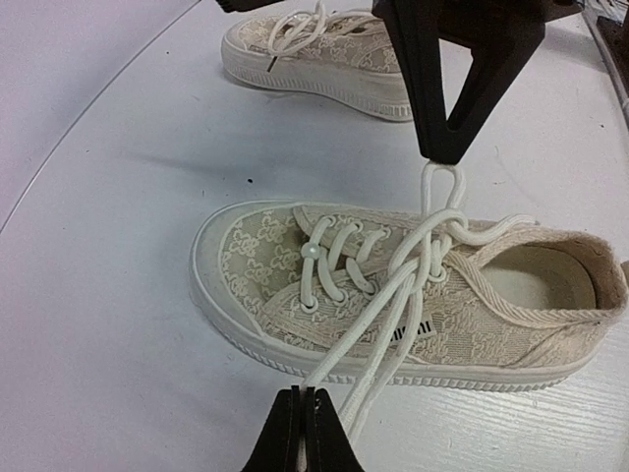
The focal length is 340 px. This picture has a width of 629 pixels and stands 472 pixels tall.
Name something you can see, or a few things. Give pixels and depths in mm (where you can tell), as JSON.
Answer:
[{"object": "white laces", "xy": [413, 266]}, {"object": "small pale bead", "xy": [312, 252], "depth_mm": 162}]

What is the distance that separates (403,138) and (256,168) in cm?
12.5

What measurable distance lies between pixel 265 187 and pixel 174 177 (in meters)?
0.098

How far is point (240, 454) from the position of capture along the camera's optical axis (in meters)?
0.168

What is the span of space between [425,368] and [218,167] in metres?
0.232

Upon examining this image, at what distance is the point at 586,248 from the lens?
11.5 cm

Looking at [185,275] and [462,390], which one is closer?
[462,390]

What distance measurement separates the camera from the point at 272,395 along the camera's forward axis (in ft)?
0.605

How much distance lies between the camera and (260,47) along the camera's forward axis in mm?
293

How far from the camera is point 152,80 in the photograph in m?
0.412

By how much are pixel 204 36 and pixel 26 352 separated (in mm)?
487

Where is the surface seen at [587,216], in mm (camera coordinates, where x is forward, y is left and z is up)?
(190, -212, 10)

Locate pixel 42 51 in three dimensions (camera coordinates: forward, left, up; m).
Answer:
(0.361, 0.415, 0.281)

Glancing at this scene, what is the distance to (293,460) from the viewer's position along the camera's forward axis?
6.1cm

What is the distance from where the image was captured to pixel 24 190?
37.9 cm

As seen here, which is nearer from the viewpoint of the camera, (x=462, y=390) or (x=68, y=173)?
(x=462, y=390)

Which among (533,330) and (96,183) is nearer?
(533,330)

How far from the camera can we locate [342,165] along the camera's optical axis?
258 millimetres
